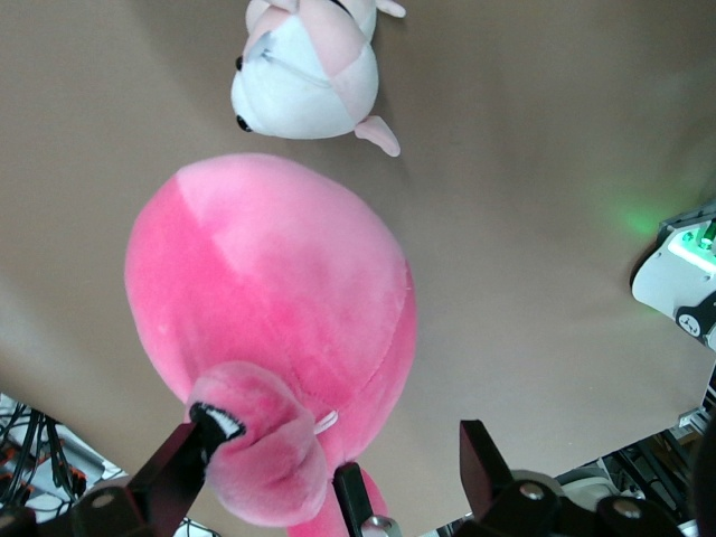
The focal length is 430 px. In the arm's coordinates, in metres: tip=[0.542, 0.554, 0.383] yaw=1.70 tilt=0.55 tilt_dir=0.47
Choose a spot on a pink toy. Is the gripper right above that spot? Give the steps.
Pink toy: pixel (270, 285)
Going straight down, the gripper lands at: (332, 427)
Error right in the picture ~ -0.016 m
Error up in the picture ~ 0.041 m
Picture right, in the arm's axes = (cos(yaw), sin(yaw)) = (cos(1.70), sin(1.70)) = (-0.129, 0.992)
Picture up, in the arm's axes = (-sin(yaw), cos(yaw)) = (-0.992, -0.129)
Move = error right * picture right + error up * picture up = -0.016 * (-0.129, 0.992) + 0.041 * (-0.992, -0.129) = (-0.039, -0.021) m
Goal = tip + move = (0.542, 0.554) + (-0.039, -0.021) = (0.503, 0.533) m
Length of the move = sqrt((-0.039)**2 + (-0.021)**2) = 0.044 m
Lined up (within 0.02 m)? 0.044 >= 0.02, so no
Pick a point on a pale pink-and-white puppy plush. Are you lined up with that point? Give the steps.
Pale pink-and-white puppy plush: pixel (304, 84)
Going straight down, the gripper lands at: (332, 427)
Error right in the picture ~ 0.022 m (measured parallel to the ground, though from here the point appears left of the landing spot)
Error up in the picture ~ 0.074 m
Picture right, in the arm's axes = (cos(yaw), sin(yaw)) = (cos(1.70), sin(1.70)) = (-0.129, 0.992)
Picture up, in the arm's axes = (-sin(yaw), cos(yaw)) = (-0.992, -0.129)
Move = error right * picture right + error up * picture up = 0.022 * (-0.129, 0.992) + 0.074 * (-0.992, -0.129) = (-0.076, 0.012) m
Goal = tip + move = (0.542, 0.554) + (-0.076, 0.012) = (0.466, 0.566) m
Length of the move = sqrt((-0.076)**2 + 0.012**2) = 0.077 m
Lined up (within 0.02 m)? 0.077 >= 0.02, so no
